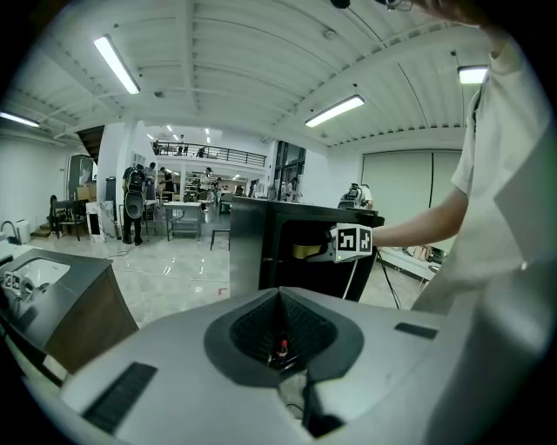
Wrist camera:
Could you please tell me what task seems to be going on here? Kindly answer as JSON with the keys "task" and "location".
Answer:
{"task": "using a hand-held gripper to reach into a dark cabinet and handle an item", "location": "large indoor workspace"}
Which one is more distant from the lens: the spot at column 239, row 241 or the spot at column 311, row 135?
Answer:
The spot at column 311, row 135
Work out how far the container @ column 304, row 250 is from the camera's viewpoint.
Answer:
0.41 m
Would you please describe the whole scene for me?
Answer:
This is a wide fisheye view of a bright, white indoor workspace with a shiny tiled floor and long ceiling lights. In front, a person in a light short-sleeved top stands at the right, reaching toward a dark cabinet with a device bearing a black-and-white square marker. Further back there are other people, tables and an upper level with a railing.
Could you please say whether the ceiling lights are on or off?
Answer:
They are on.
